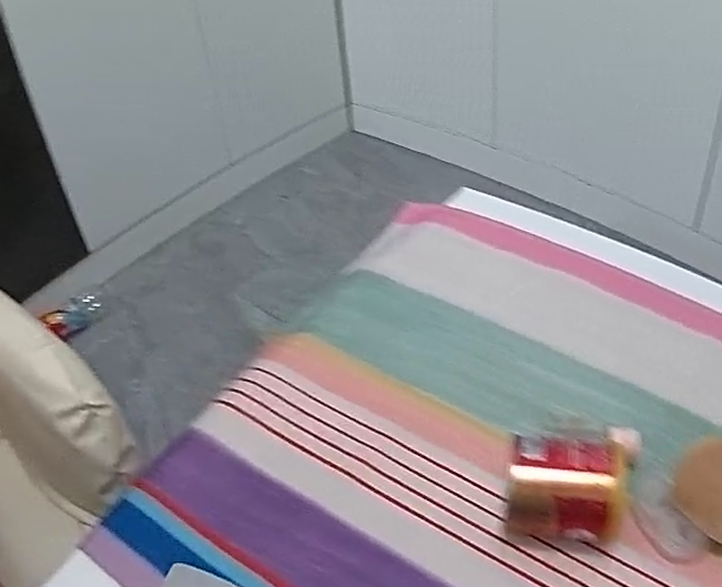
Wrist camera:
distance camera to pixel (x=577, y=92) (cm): 120.5
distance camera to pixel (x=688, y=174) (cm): 112.1
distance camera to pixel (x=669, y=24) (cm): 99.6
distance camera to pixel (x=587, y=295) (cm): 50.3
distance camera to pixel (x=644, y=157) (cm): 117.4
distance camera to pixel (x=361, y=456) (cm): 40.7
